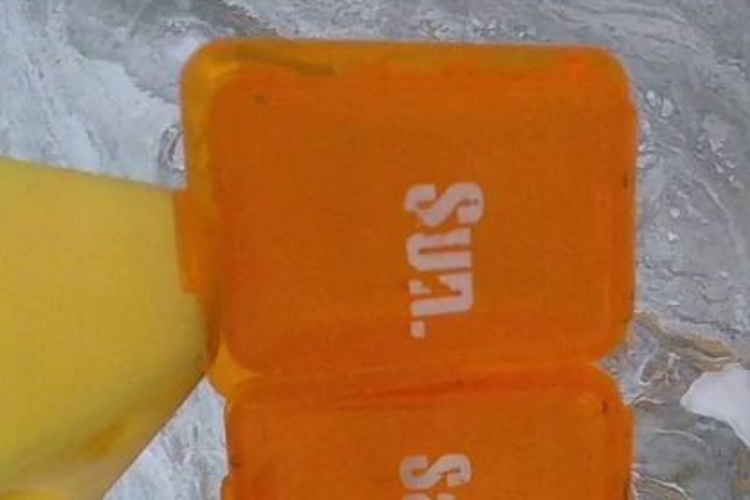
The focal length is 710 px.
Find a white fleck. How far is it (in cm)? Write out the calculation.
Pixel: (727, 396)
Endpoints: (720, 419), (749, 371)
Size in the image = √((749 - 720)² + (419 - 371)²) = 56 px
Real size ≈ 1.5 cm
Depth = focal length · real size / size in the image = 710 · 1.5 / 56 = 19.0 cm
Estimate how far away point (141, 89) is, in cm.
29.1
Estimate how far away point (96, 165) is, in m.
0.293
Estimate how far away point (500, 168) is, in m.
0.063
